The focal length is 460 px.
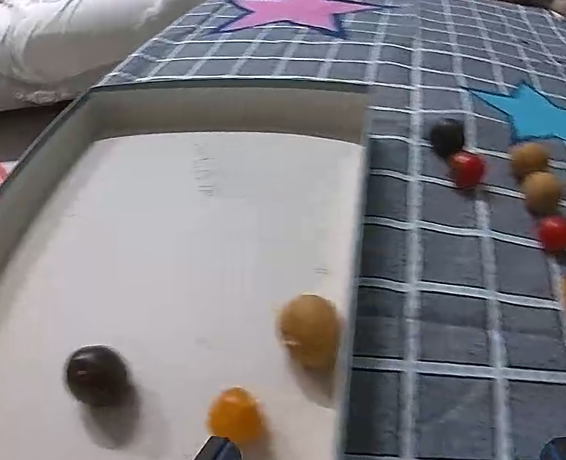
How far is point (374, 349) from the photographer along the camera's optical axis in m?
0.18

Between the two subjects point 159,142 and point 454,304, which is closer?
point 454,304

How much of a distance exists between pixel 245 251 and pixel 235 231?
1.6 centimetres

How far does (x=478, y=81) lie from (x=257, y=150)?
8.62 inches

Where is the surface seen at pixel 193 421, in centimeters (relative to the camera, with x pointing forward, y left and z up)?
(16.5, 3.7, -7.2)

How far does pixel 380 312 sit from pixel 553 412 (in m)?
0.09

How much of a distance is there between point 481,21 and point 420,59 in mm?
198

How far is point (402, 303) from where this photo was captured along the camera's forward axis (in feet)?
0.66

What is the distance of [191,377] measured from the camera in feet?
0.59

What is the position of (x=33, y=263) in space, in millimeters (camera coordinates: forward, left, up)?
(236, 145, -12)

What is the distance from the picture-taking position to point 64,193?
28.0 cm

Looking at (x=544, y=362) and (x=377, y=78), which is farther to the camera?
(x=377, y=78)

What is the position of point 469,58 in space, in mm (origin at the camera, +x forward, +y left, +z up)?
(410, -173, 179)

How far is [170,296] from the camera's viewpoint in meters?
0.21

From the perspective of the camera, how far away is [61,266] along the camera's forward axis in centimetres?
23.2

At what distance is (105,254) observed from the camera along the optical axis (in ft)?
0.77

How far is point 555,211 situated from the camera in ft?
0.78

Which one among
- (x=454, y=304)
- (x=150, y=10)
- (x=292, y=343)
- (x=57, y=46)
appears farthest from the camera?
(x=57, y=46)

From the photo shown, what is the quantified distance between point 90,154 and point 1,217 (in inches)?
3.40

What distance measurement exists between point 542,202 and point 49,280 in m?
0.28

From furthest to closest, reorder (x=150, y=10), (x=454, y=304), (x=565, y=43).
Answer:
(x=150, y=10) > (x=565, y=43) > (x=454, y=304)

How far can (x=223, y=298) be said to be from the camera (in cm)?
20.7

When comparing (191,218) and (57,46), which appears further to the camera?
(57,46)
